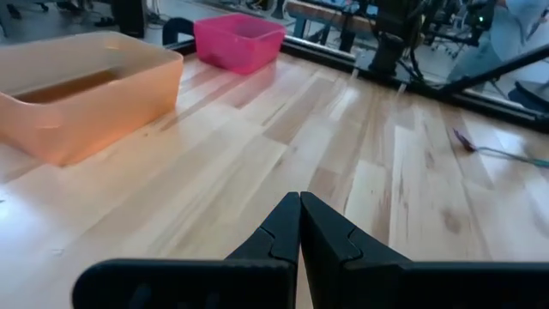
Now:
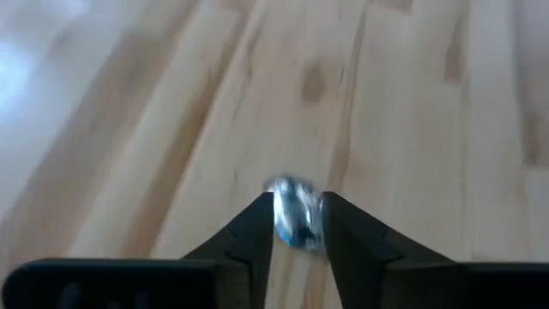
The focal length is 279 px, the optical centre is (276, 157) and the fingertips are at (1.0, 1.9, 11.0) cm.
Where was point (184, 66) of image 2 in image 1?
[361, 195]
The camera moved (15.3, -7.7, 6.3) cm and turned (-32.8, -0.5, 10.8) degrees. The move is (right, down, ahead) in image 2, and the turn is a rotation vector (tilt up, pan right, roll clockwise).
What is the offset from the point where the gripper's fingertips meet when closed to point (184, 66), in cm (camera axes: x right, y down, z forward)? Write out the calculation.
Match in image 1: (361, 195)
Lens distortion: small
With the camera's turn undone = (361, 195) rotated by (32.8, 0.5, -10.8) degrees = (363, 7)
Shift in x = 363 - 184 = 179 px
Pixels from centre = 363 - 276 = 87 px
Depth = (focal length · move right - pixels from centre · move ahead) / shift = (279 · 15.3 - 87 · 6.3) / 179 = (4268.7 - 548.1) / 179 = 3720.6 / 179 = 20.8 cm
Right of the camera = (x - centre x) · depth / focal length = (184 - 276) · 20.8 / 279 = -6.9 cm
Down from the camera = (y - centre y) · depth / focal length = (66 - 157) · 20.8 / 279 = -6.8 cm
Offset = (right, down, depth) - fingertips = (-6.9, -6.8, 20.8) - (1.0, 1.9, 11.0) = (-7.9, -8.7, 9.8) cm
Between the fingers? no
